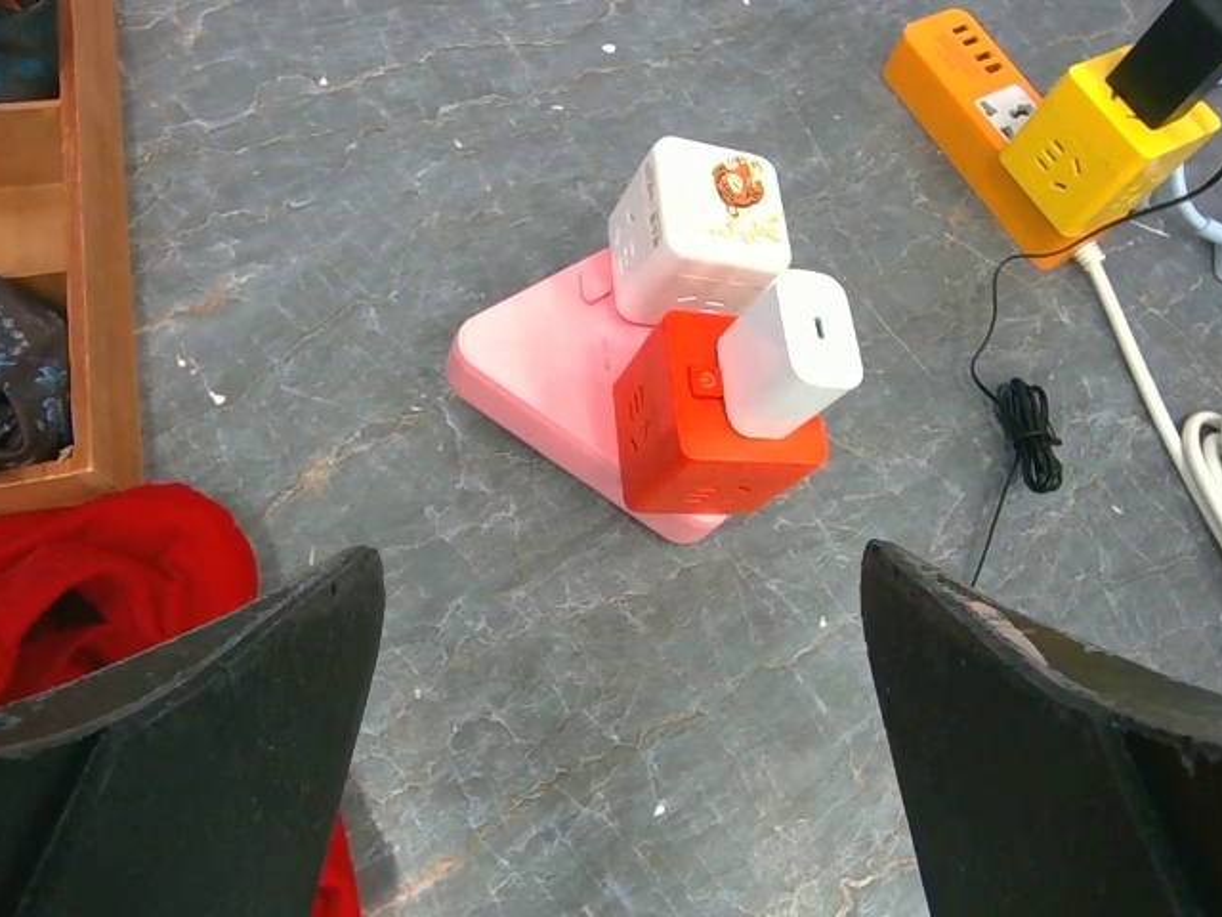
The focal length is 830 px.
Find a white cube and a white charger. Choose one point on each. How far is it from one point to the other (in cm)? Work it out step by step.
White cube: at (697, 218), depth ≈ 31.7 cm
White charger: at (787, 348), depth ≈ 25.5 cm
Offset across the image ≈ 6.2 cm
Depth offset = 31.7 - 25.5 = 6.2 cm
Total distance = sqrt(offset across the image^2 + depth offset^2) = sqrt(6.2^2 + 6.2^2) = 8.8 cm
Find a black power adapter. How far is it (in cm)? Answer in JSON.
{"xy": [1175, 71], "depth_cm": 35.9}
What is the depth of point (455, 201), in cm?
41.5
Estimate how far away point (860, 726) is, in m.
0.349
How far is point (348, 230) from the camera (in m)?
0.401
